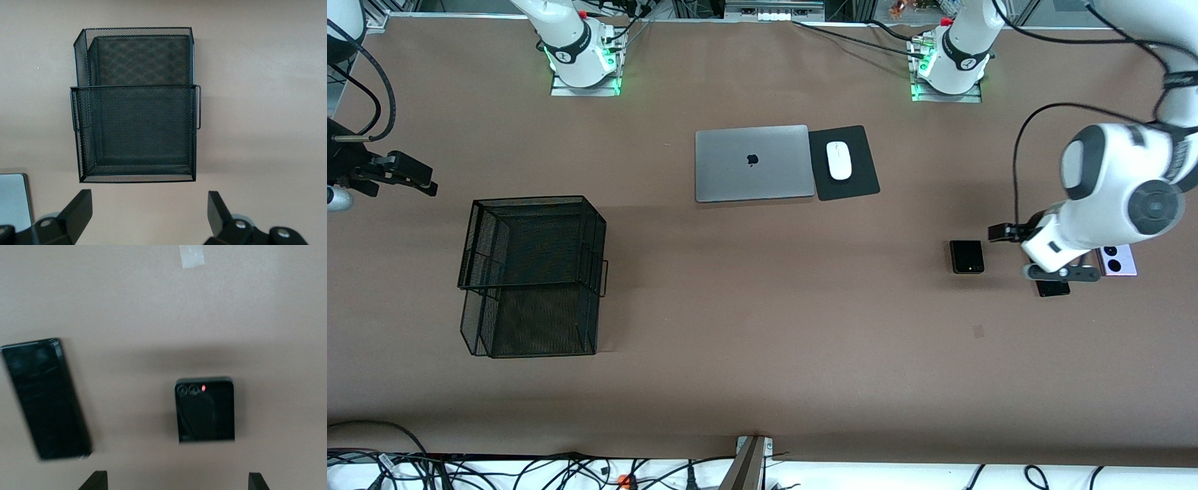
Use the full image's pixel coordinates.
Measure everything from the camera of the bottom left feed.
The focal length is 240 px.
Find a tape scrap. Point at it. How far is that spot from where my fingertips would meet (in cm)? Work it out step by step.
Where the fingertips would meet: at (178, 477), depth ≈ 16.4 cm
Tape scrap: at (192, 251), depth ≈ 25.2 cm
Ahead = object depth − fingertip depth = 25.2 − 16.4 = 8.8 cm
Right of the fingertips ≈ 0.9 cm
Down from the fingertips ≈ -20.7 cm
Total distance = √(ahead² + right² + down²) = √(8.8² + 0.9² + (-20.7)²) = 22.5 cm
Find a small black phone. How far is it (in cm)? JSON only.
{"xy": [206, 413], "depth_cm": 28.9}
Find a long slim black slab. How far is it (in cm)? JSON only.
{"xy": [45, 399], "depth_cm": 29.9}
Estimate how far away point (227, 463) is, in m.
0.330
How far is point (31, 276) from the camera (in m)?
0.262
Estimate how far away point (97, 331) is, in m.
0.279
